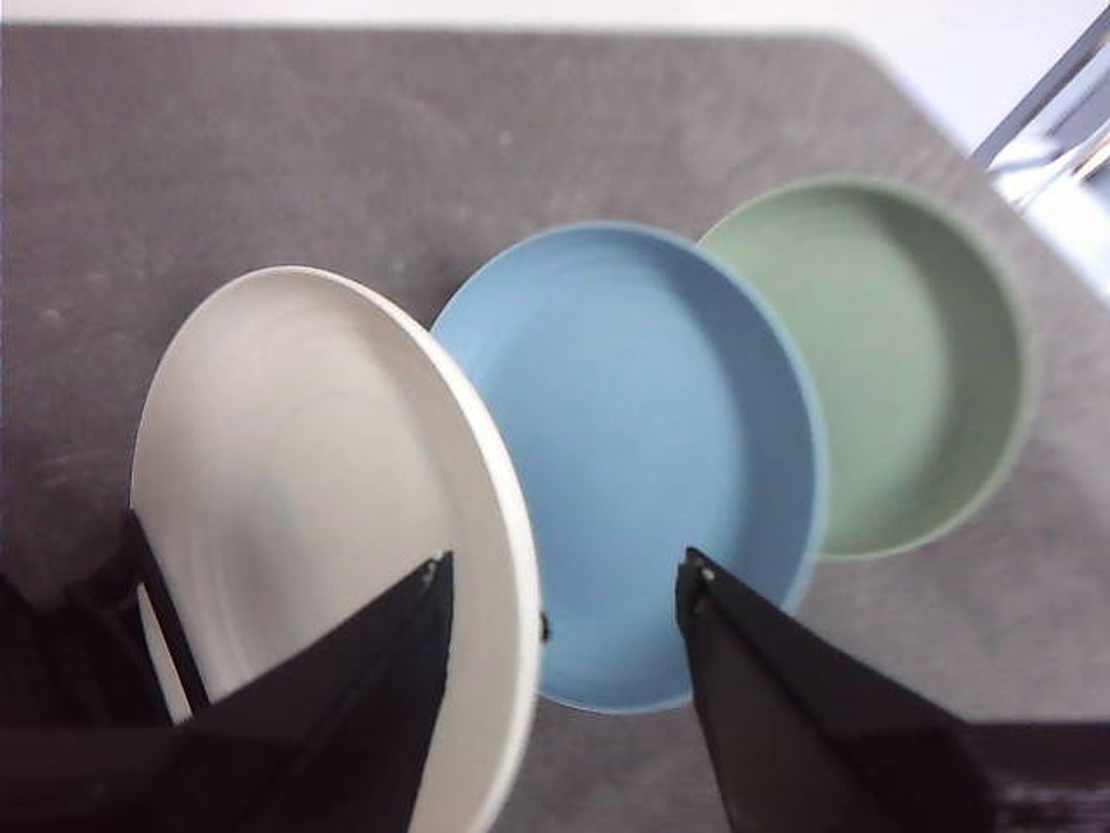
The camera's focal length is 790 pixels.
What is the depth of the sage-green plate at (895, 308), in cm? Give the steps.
Real span ≈ 18.6 cm
Edge pixels: (821, 179), (956, 523)
Span in the image = √((956 - 821)² + (523 - 179)²) = 370 px
Distance from the camera = focal length · real span / span in the image = 790 · 18.6 / 370 = 39.7 cm
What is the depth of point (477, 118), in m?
0.602
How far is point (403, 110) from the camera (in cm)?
57.8
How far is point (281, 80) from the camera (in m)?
0.549
